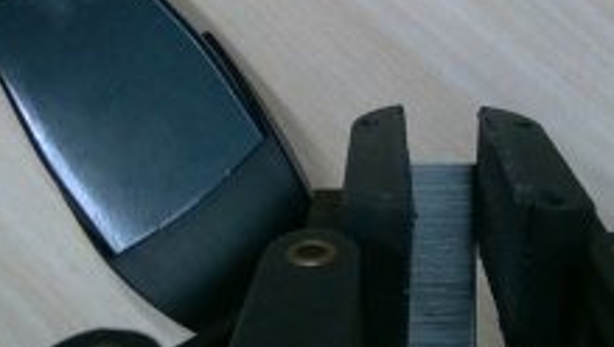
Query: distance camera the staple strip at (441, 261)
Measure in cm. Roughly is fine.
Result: 9 centimeters
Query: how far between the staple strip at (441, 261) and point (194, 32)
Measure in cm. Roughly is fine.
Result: 9 centimeters
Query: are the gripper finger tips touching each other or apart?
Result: They're apart, with a gap between them.
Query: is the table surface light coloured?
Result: Yes, it's a pale wood-look surface.
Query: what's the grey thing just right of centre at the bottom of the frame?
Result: A strip of staples, by the look of it
